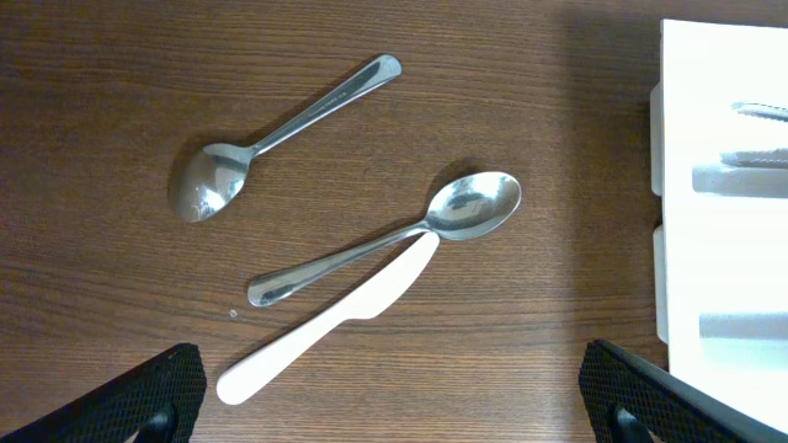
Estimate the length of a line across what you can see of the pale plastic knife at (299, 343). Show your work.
Physical size: about 17.1 cm
Opposite edges: (221, 398), (434, 251)
Apparent size = sqrt((434 - 221)^2 + (398 - 251)^2) = 259 px
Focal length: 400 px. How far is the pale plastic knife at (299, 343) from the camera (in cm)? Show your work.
Depth = focal length * physical size / apparent size = 400 * 17.1 / 259 = 26.4 cm
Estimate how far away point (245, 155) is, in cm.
27.5
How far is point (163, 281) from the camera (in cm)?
26.9
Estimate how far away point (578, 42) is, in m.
0.300
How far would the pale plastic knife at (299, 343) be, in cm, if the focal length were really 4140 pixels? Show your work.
Depth = focal length * physical size / apparent size = 4140 * 17.1 / 259 = 273.3 cm
